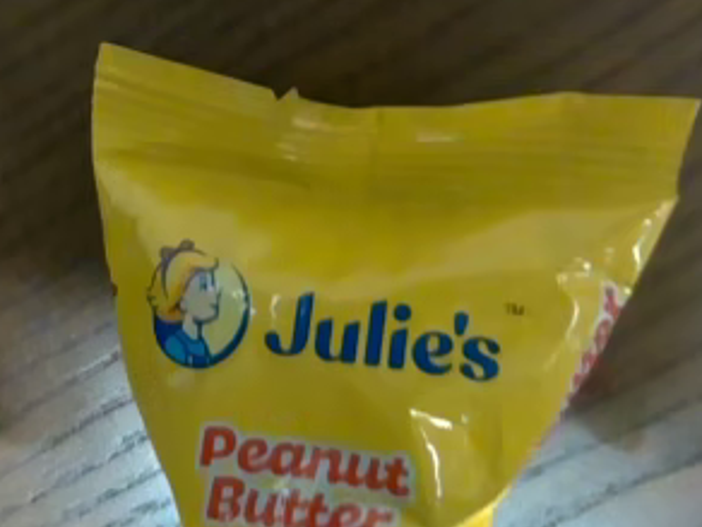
Q1. If I drew a straight line from the surface at (70,400) to the surface at (376,246), how long would it be? Reply in plain English.
A1. approx 2.2 in

Q2. Please estimate how far the surface at (527,63) lies from the surface at (299,316). Reply in plain English.
A2. Just about 1.8 in.

Q3. Say whether the surface at (22,489) sits closer to the lens than the surface at (299,316) does. True or false?
A3. false

Q4. Checking: how far is the surface at (70,400) from my camera right now? Reply in plain English.
A4. Its depth is about 4.3 in.

Q5. Determine the distance from the surface at (20,3) to the surface at (22,489). Reply in plain English.
A5. Around 2.7 in, point to point.

Q6. What distance separates the surface at (20,3) from the camera? Reply in plain English.
A6. It's 3.8 in away.

Q7. I want to know how far the surface at (695,193) is from the camera. Reply in plain English.
A7. I'd estimate 4.1 in.

Q8. How far back from the lens is the surface at (376,246)? Reply in plain English.
A8. About 3.2 in from the camera.

